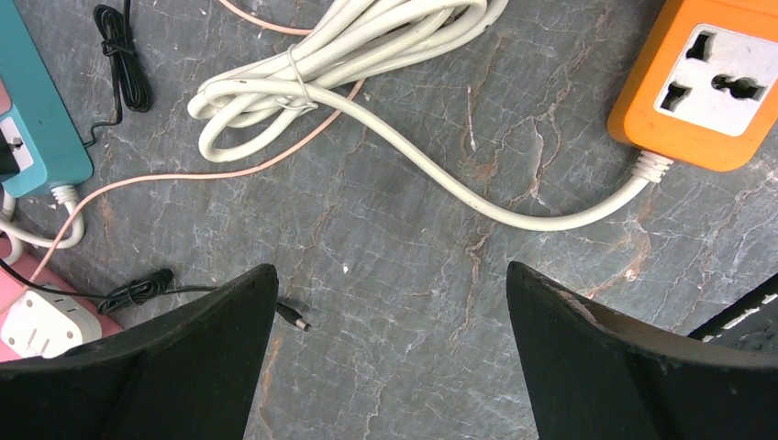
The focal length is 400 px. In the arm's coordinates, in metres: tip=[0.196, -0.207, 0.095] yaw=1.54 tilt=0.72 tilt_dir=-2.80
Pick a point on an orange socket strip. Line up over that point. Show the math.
Orange socket strip: at (695, 110)
Where the gripper would land: (437, 222)
Gap right in the picture ≈ 0.108 m
Gap up in the picture ≈ 0.058 m
Picture right, in the arm's axes = (cos(yaw), sin(yaw)) = (cos(1.54), sin(1.54)) = (0.031, 1.000)
Picture up, in the arm's axes = (-sin(yaw), cos(yaw)) = (-1.000, 0.031)
Move = gap right × picture right + gap up × picture up = 0.108 × (0.031, 1.000) + 0.058 × (-1.000, 0.031) = (-0.055, 0.110) m
Goal = tip + move = (0.196, -0.207) + (-0.055, 0.110) = (0.141, -0.097) m
Length of the move = √((-0.055)² + 0.110²) = 0.123 m
Already lined up (within 0.02 m)? 0.123 ≥ 0.02, so no
